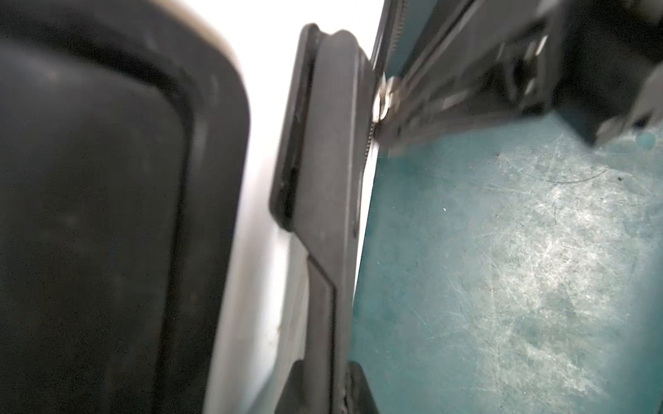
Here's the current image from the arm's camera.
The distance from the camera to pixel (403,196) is 26.1 centimetres.
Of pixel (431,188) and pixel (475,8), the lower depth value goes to pixel (475,8).
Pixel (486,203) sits 24.4 centimetres from the camera.
